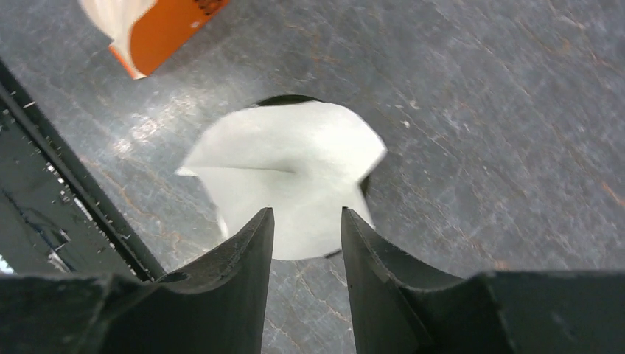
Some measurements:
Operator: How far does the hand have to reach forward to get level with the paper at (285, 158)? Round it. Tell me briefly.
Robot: 5 centimetres from the fingertips.
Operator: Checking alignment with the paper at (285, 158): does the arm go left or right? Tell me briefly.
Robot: Looks like left.
